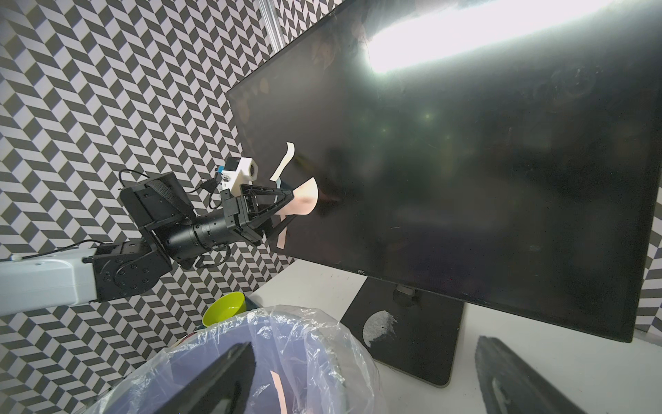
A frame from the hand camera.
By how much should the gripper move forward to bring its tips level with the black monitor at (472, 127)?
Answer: 17.7 centimeters.
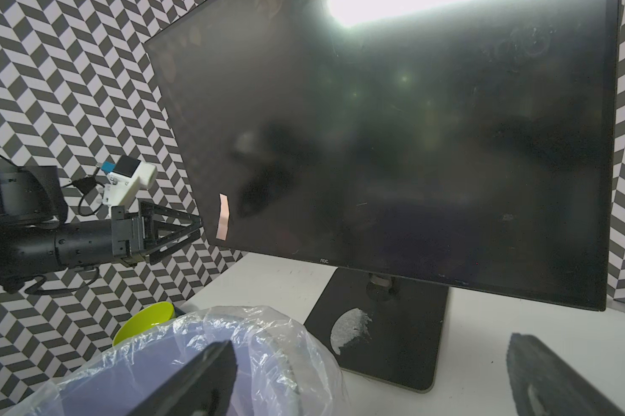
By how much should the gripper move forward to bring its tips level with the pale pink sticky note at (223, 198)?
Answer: 35.4 centimeters.
